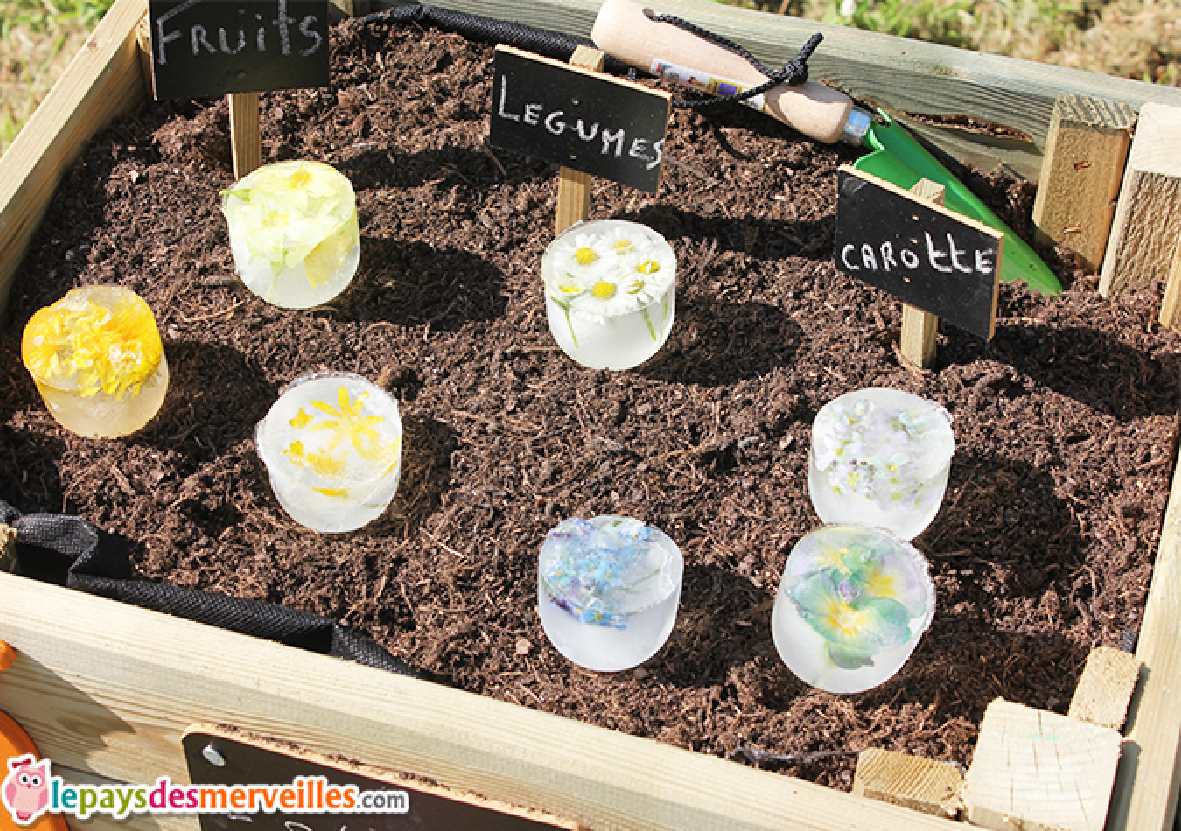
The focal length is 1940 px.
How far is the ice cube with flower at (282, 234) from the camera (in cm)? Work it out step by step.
Edge pixels: (290, 160), (290, 308)
Real span: about 7.4 cm
Apparent span = 308 - 160 = 148 px
Depth = focal length * real span / apparent span = 1940 * 7.4 / 148 = 97.0 cm
